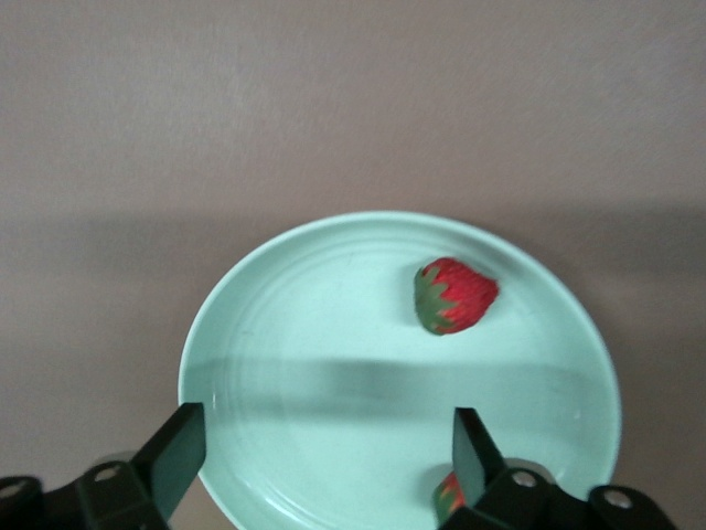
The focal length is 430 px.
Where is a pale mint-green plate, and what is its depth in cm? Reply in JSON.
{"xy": [331, 331], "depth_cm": 20.9}
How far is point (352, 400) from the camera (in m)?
0.218
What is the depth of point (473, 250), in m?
0.176
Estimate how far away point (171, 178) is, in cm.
20.5
